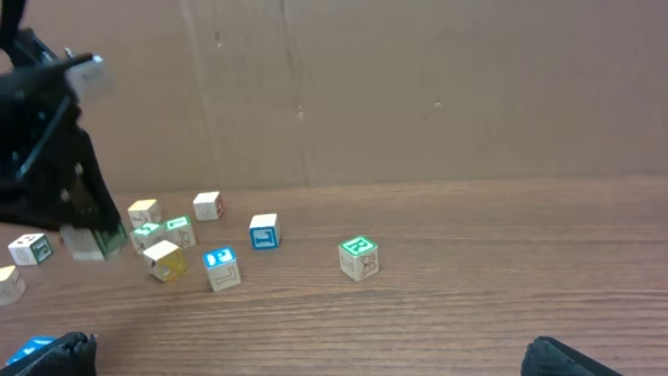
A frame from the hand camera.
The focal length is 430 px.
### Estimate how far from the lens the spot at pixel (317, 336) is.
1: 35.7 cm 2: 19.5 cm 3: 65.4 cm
1: 35.7 cm

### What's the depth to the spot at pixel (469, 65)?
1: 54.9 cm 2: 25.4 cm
1: 54.9 cm

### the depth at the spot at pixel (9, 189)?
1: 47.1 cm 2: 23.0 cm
2: 23.0 cm

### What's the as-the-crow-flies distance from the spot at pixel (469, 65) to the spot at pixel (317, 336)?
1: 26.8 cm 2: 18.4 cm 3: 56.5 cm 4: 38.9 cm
4: 38.9 cm

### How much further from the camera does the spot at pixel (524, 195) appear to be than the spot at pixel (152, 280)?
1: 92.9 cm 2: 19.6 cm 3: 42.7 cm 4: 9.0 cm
4: 9.0 cm

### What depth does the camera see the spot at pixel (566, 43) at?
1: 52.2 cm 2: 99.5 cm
1: 52.2 cm

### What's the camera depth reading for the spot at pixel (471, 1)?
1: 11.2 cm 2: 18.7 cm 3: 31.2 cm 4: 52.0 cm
4: 52.0 cm

